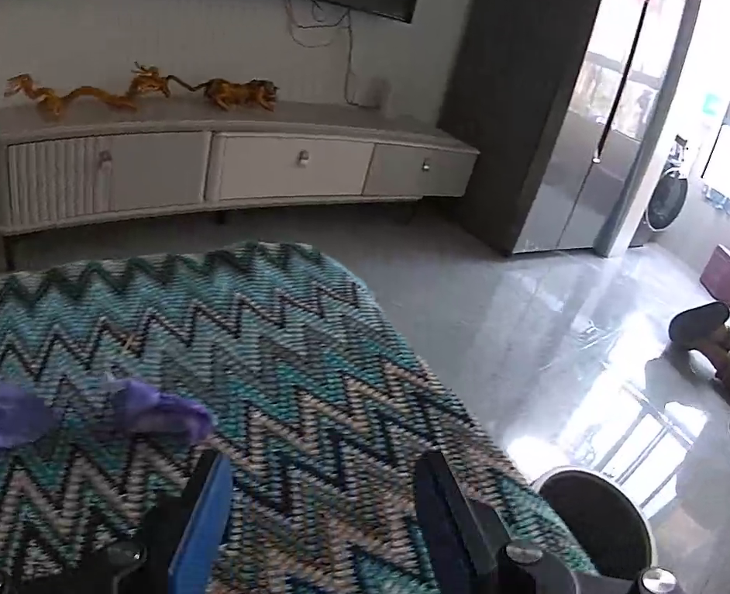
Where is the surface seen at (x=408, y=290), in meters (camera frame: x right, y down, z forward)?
(0.141, -0.022, 1.533)

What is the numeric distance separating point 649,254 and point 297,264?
3.364 meters

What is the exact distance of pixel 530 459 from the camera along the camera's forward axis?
102.8cm

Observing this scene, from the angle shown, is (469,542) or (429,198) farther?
(429,198)

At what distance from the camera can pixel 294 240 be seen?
1.606m

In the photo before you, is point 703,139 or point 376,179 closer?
point 376,179

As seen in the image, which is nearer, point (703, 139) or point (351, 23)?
point (351, 23)

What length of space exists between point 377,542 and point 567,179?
2.007 metres

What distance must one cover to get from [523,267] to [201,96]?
1.459m

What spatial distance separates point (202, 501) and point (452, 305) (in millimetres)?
1484

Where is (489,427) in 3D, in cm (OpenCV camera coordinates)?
(30.2, 30.7, 108.4)

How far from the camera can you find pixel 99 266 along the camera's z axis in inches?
16.17

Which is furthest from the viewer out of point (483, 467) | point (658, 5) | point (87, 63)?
point (658, 5)

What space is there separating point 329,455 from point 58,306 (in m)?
0.268

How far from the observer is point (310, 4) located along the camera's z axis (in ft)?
4.806

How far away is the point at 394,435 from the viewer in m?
0.345

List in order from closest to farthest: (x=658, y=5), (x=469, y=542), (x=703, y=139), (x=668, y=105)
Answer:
1. (x=469, y=542)
2. (x=658, y=5)
3. (x=668, y=105)
4. (x=703, y=139)

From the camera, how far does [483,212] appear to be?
80.99 inches

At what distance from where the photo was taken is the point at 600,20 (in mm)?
1462

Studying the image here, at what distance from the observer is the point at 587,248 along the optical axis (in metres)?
2.562

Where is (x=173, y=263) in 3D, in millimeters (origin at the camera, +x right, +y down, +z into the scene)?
(-189, -36, 447)

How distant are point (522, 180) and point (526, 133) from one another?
198mm

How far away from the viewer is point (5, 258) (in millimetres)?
1063
